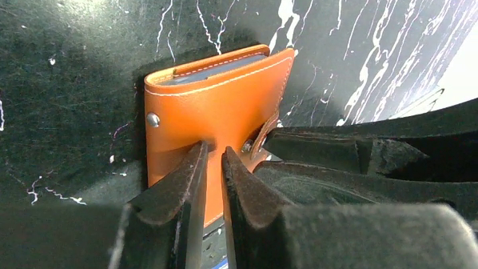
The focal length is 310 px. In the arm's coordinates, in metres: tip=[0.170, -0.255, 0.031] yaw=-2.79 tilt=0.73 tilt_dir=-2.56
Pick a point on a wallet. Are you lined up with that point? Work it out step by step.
Wallet: pixel (219, 100)
Going straight down, the gripper lands at: (210, 148)
Error right in the image ≈ 0.005 m
Error up in the image ≈ 0.028 m
Image right, in the arm's axes = (cos(yaw), sin(yaw)) = (cos(-2.79), sin(-2.79)) = (-0.939, -0.344)
Image up, in the arm's axes = (-sin(yaw), cos(yaw)) = (0.344, -0.939)
Move = error right × image right + error up × image up = 0.005 × (-0.939, -0.344) + 0.028 × (0.344, -0.939) = (0.005, -0.028) m
New position = tip + move = (0.170, -0.255) + (0.005, -0.028) = (0.175, -0.283) m
Distance to move = √(0.005² + (-0.028)²) = 0.028 m
Lined up (within 0.02 m)? 0.028 ≥ 0.02, so no
